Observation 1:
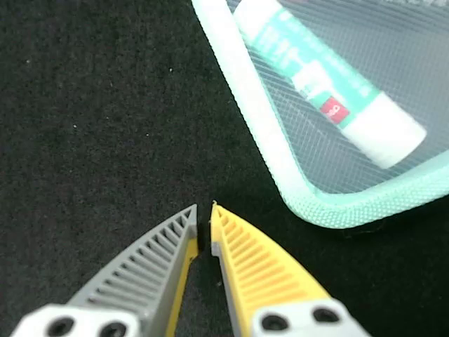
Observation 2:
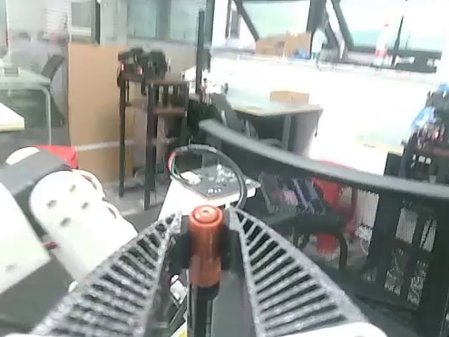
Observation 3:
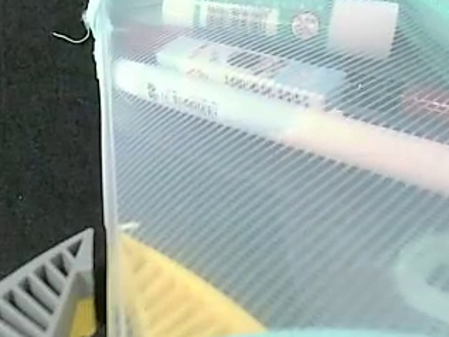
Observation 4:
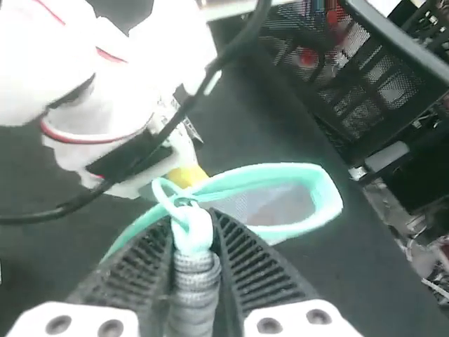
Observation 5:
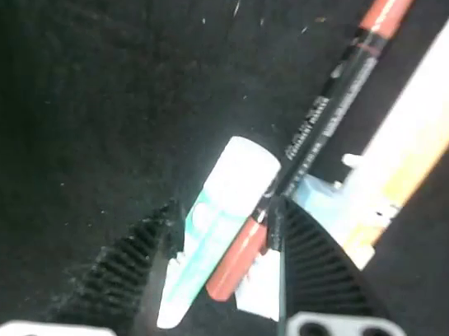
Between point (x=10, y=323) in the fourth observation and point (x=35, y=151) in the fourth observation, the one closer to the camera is point (x=10, y=323) in the fourth observation.
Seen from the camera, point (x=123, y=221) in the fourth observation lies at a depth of 334 mm.
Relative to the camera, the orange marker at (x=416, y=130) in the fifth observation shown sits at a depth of 124 mm.
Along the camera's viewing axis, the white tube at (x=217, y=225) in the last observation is 133 mm out.
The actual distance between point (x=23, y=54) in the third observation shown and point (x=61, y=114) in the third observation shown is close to 29 mm.
